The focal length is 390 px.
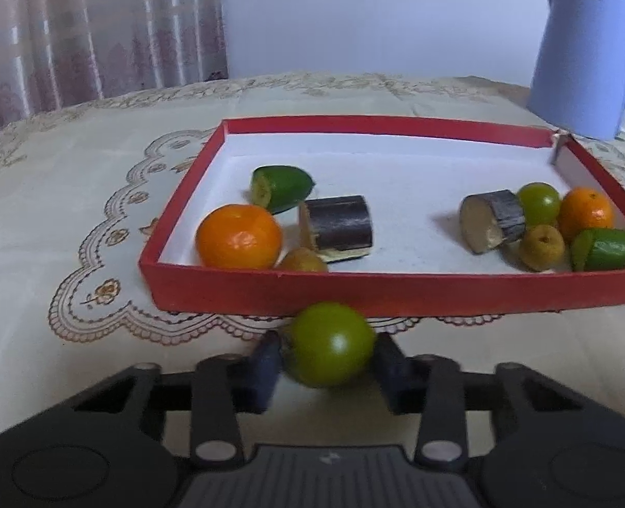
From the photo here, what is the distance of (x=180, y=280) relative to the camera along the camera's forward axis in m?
0.17

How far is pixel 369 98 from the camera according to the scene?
44.9 cm

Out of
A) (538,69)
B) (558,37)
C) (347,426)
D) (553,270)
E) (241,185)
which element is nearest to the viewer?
(347,426)

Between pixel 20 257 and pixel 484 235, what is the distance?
31.5 cm

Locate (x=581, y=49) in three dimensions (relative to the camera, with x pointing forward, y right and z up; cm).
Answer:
(35.6, 34.7, 26.7)

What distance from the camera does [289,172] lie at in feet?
0.79

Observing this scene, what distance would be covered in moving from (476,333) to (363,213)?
8.3 cm

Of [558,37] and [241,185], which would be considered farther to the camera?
[558,37]

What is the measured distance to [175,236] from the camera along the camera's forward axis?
0.21 m

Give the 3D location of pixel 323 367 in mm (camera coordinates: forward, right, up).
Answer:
(135, 4, -41)

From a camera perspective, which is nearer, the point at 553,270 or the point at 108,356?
the point at 108,356

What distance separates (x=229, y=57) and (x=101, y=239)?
1.15m

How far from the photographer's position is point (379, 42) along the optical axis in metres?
0.99

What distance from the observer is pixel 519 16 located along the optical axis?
799mm

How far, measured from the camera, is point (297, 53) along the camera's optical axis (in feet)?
3.56

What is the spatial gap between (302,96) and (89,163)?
0.880 feet

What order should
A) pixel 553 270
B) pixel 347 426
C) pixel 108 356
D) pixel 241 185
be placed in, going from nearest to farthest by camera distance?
1. pixel 347 426
2. pixel 108 356
3. pixel 553 270
4. pixel 241 185

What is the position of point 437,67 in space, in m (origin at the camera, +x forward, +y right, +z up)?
(0.982, 0.357, 0.540)

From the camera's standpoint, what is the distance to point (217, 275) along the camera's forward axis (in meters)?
0.16

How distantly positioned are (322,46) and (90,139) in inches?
34.34

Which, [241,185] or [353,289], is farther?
[241,185]

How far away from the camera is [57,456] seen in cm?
5.1

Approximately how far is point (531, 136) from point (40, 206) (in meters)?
0.45
